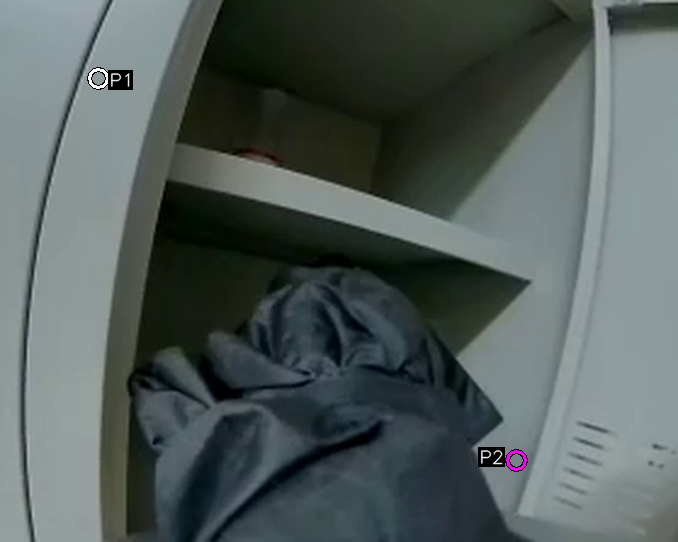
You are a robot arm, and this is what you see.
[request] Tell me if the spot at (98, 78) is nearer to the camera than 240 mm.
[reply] Yep.
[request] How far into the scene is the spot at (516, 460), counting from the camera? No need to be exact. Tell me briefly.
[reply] Estimated at 225 mm.
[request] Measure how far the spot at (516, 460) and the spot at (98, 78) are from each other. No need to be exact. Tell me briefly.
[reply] About 314 mm apart.
